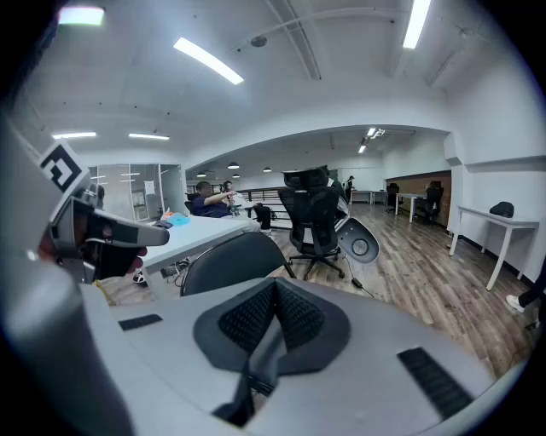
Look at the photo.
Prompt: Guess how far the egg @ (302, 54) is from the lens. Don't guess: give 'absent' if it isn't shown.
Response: absent

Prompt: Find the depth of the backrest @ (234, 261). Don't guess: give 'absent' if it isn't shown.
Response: Roughly 411 mm

